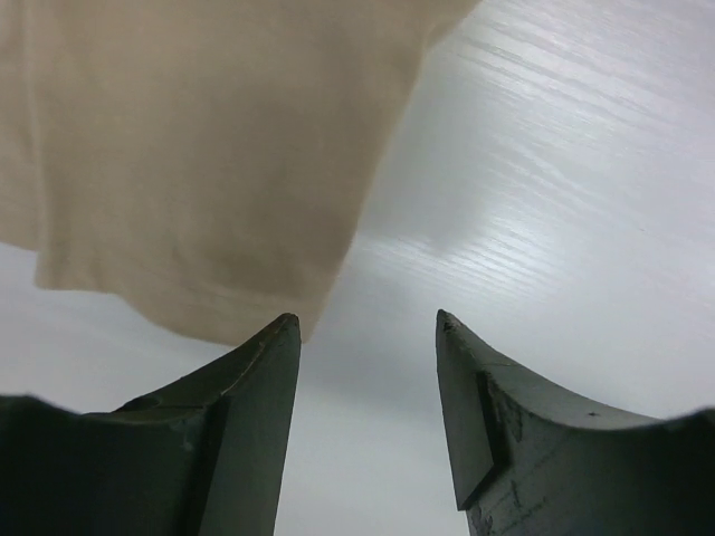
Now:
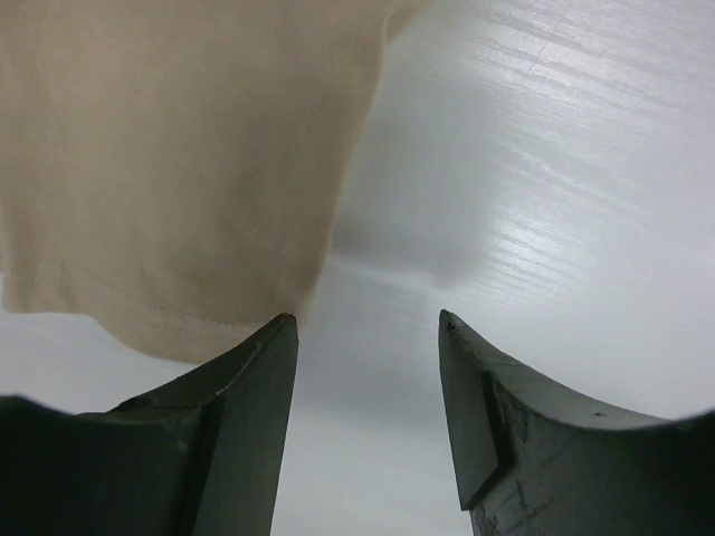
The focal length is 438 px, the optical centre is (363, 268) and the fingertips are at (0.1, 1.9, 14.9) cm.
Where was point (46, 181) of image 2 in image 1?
[89, 166]
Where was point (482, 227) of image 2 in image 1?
[492, 225]
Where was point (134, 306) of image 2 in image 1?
[164, 286]
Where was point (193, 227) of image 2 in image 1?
[228, 215]
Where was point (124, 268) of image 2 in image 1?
[159, 252]
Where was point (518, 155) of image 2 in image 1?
[531, 160]
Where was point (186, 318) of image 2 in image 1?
[215, 299]
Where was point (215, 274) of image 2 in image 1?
[245, 259]
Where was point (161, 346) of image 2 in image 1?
[189, 325]
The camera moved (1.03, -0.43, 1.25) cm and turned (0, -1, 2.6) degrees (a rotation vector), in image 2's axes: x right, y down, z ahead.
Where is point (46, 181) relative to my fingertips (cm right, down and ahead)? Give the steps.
Match in image 1: (89, 166)
Lens distortion: small
With the camera's turn undone = (89, 166) rotated by (0, 1, -2.6) degrees = (95, 179)
Disparity in x = 95 - 46 = 49 px
Pixels from centre = 95 - 363 = -268 px
Depth = (focal length × move right - pixels from centre × move ahead) / disparity = (438 × 1.03 - (-268) × 1.25) / 49 = (451.14 - (-335)) / 49 = 786.14 / 49 = 16.0 cm
Right of the camera ≈ -11.8 cm
Down from the camera ≈ -3.2 cm
Offset = (right, down, depth) - fingertips = (-11.8, -3.2, 16.0) - (0.1, 1.9, 14.9) = (-11.9, -5.1, 1.1) cm
Between the fingers? no
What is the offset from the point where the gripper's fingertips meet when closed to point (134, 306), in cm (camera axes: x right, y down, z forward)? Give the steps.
Match in image 1: (164, 286)
Lens distortion: small
With the camera's turn undone = (164, 286) rotated by (0, 1, -2.6) degrees = (174, 295)
Disparity in x = 174 - 134 = 40 px
Pixels from centre = 174 - 363 = -189 px
Depth = (focal length × move right - pixels from centre × move ahead) / disparity = (438 × 1.03 - (-189) × 1.25) / 40 = (451.14 - (-236.25)) / 40 = 687.39 / 40 = 17.2 cm
Right of the camera = (x - centre x) × depth / focal length = (134 - 363) × 17.2 / 438 = -9.0 cm
Down from the camera = (y - centre y) × depth / focal length = (306 - 268) × 17.2 / 438 = 1.5 cm
Offset = (right, down, depth) - fingertips = (-9.0, 1.5, 17.2) - (0.1, 1.9, 14.9) = (-9.1, -0.4, 2.3) cm
Between the fingers? no
